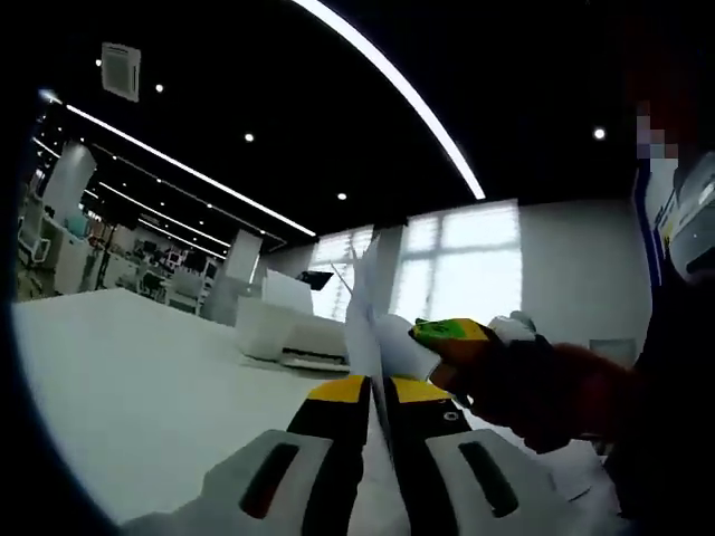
- distance camera point (544, 252)
A: 2.1 m B: 1.0 m
- A
- Which has more distance from the camera: point (341, 230) or point (468, 180)?
A: point (468, 180) B: point (341, 230)
- B
- As seen in the photo, which lies farther from the camera: point (530, 302) or point (487, 241)?
A: point (530, 302) B: point (487, 241)
- B
- I want to know how far point (474, 302) is from the camera.
A: 2.5 m B: 1.3 m C: 4.6 m
- A
- How far is point (544, 252) located from point (287, 362)?
A: 1.8 m B: 2.6 m C: 3.8 m D: 5.7 m
- B
- Point (287, 362) is how far from the camera?
A: 0.5 m B: 0.2 m C: 0.1 m D: 1.0 m
- A
- I'd like to know the distance between point (474, 302) and point (468, 180).
A: 0.8 m B: 1.3 m
- B
- I need the actual distance from point (341, 230) to point (487, 241), not the on-screen one.
A: 4.2 m B: 2.9 m
- B
